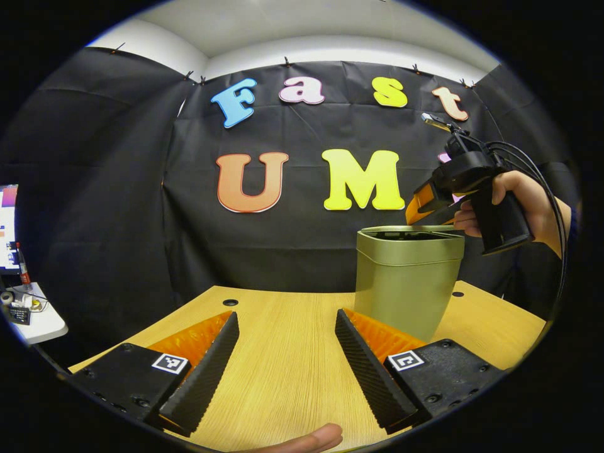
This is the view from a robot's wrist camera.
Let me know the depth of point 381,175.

Looks like 0.761 metres.

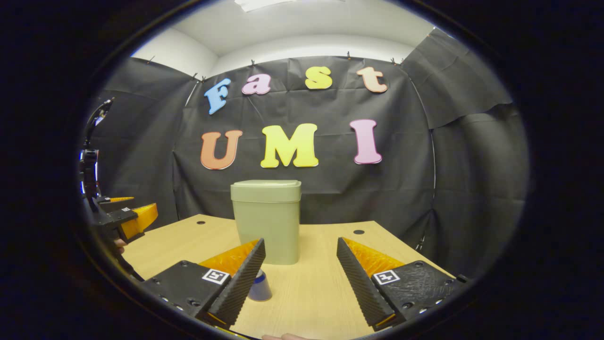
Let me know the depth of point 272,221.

Looks like 0.382 metres.

